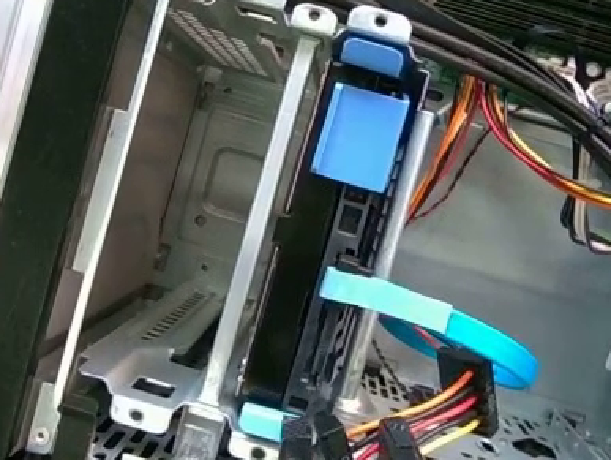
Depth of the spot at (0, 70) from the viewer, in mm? 334
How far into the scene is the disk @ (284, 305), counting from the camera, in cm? 18.2
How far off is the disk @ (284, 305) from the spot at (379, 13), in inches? 3.4
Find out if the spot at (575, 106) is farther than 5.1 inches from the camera yes
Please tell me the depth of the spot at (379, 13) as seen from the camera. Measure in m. 0.167
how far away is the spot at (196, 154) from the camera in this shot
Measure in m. 0.327
